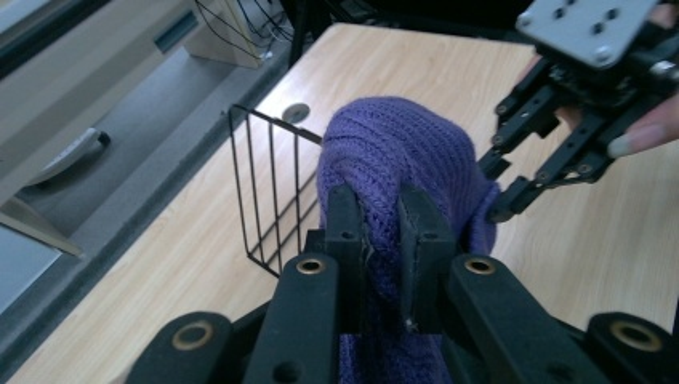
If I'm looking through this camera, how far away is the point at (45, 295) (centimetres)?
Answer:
126.0 cm from the camera.
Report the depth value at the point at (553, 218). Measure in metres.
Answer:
Maybe 0.379 m.
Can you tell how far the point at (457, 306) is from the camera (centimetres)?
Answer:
About 6.9 cm from the camera.
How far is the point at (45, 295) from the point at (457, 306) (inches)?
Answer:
Just about 65.3 in.
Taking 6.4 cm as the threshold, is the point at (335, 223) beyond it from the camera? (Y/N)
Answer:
Y
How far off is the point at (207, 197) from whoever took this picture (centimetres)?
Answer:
Looks like 52.2 cm.
